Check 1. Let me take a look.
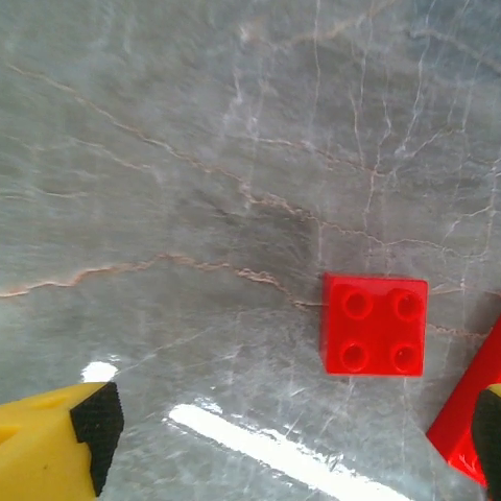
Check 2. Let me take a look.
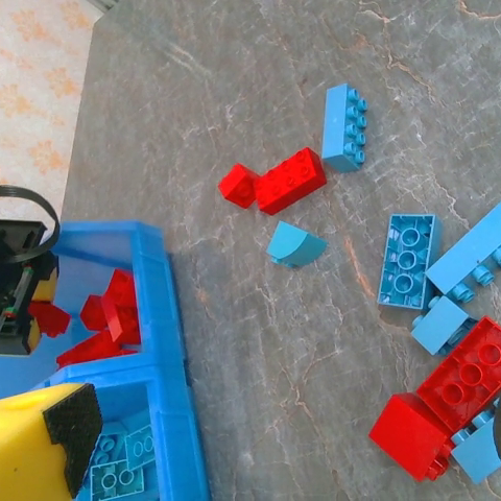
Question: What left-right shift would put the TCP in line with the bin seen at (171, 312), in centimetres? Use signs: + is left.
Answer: +12.2

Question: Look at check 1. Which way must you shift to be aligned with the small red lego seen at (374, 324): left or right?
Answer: right

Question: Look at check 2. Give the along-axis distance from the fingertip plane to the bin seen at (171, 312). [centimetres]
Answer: 26.1

